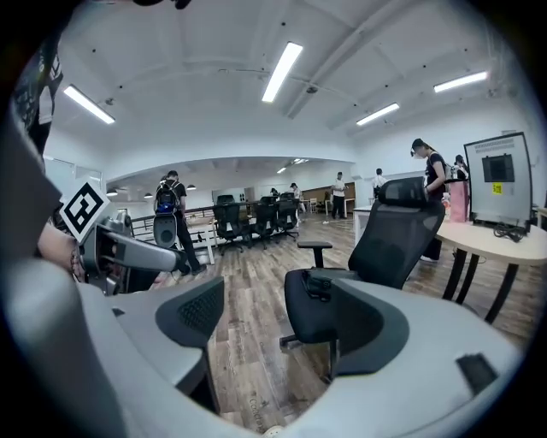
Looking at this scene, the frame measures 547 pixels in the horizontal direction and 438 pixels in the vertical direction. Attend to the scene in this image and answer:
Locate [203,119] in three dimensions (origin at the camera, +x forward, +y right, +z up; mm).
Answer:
(2655, -1842, 2476)

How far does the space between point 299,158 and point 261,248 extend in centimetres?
287.7

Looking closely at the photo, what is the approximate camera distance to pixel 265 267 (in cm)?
188.5

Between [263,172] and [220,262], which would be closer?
[220,262]

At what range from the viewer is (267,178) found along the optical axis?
16.945ft

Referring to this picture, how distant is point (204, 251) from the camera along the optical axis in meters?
2.731

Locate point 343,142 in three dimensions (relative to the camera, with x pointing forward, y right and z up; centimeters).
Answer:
(414.8, 259.0, 270.7)

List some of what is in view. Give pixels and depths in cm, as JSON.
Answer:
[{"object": "bag", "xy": [320, 283], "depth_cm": 59.9}]

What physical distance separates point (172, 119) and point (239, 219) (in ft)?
10.627

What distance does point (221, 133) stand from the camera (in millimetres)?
2872

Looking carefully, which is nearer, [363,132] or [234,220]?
[234,220]

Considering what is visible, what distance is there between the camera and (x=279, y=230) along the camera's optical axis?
361.2 cm

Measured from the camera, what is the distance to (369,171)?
4052 mm

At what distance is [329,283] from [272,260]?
5.299 feet

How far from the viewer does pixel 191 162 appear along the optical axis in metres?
2.858

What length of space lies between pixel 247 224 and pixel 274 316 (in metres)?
2.042

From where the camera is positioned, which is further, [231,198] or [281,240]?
[281,240]

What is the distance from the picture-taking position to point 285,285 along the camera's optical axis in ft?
2.451
